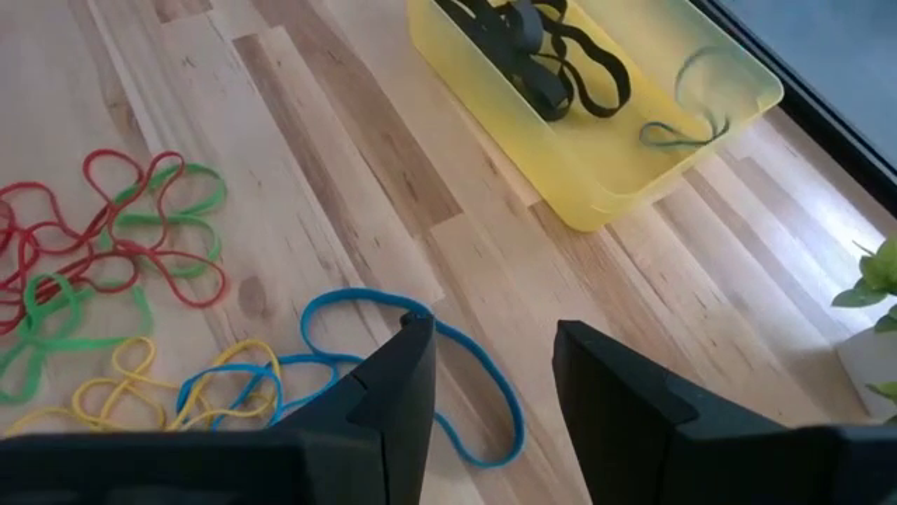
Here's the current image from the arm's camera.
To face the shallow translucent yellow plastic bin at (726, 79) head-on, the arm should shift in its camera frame up.
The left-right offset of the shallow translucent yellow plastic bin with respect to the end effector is 208 mm to the right.
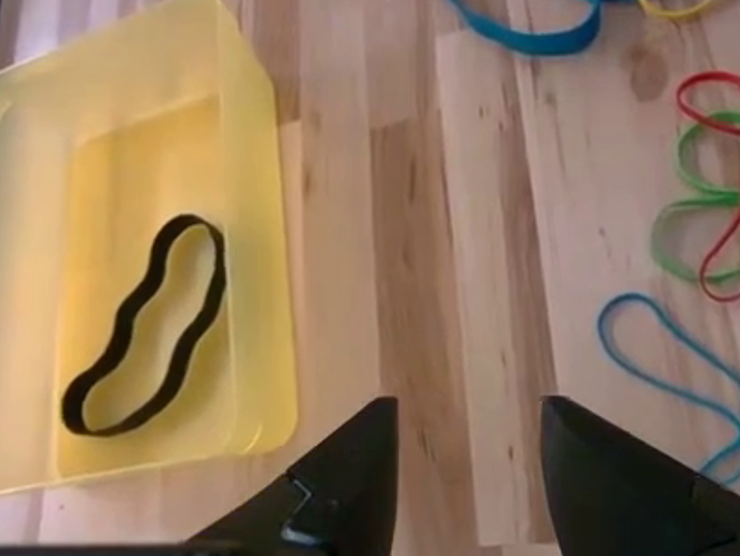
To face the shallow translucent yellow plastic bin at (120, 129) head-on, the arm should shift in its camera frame up.
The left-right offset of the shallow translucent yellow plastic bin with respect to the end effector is 221 mm to the left.
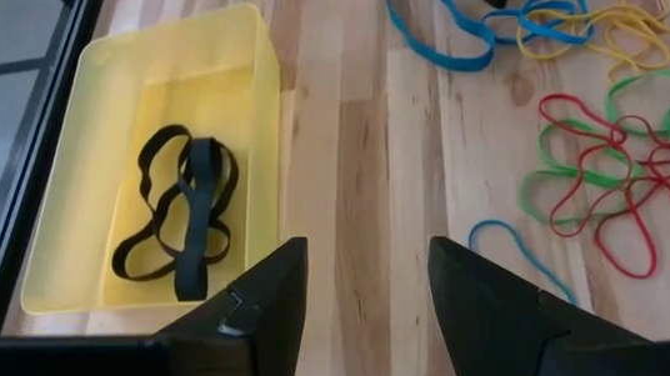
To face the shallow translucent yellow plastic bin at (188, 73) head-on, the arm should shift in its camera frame up.
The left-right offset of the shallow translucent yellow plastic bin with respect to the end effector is 170 mm to the left.
